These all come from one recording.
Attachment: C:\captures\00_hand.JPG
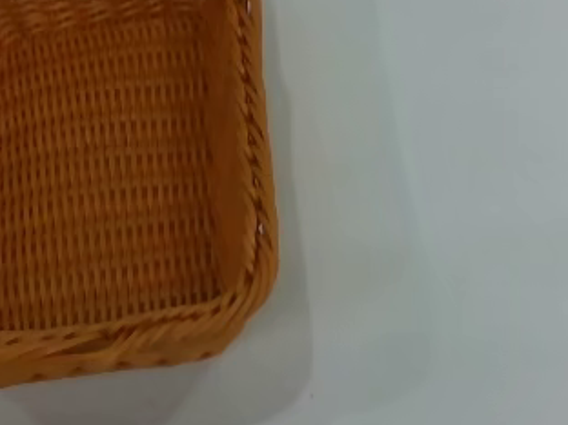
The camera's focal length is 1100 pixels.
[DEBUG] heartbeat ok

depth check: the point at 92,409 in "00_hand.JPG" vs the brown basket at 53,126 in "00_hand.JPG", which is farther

the brown basket at 53,126 in "00_hand.JPG"

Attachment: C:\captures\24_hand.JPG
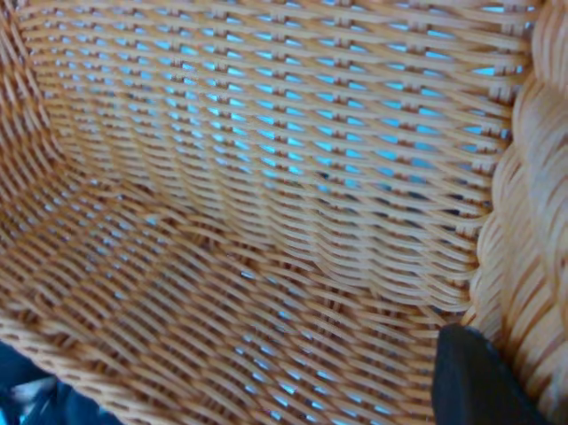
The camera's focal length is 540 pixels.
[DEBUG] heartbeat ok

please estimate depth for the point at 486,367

10.3cm

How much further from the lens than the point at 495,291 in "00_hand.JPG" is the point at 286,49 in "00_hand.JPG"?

9.2cm

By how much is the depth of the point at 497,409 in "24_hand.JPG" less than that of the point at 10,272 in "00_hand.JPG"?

46.2cm

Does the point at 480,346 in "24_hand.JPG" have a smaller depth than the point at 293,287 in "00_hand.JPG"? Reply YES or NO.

YES

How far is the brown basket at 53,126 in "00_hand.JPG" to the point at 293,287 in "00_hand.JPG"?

16.9cm

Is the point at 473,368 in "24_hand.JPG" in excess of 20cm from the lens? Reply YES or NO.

NO

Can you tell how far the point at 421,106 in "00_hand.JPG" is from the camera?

58.7cm

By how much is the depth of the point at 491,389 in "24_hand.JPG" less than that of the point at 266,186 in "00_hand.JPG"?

37.9cm

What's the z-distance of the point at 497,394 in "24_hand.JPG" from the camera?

9.4cm

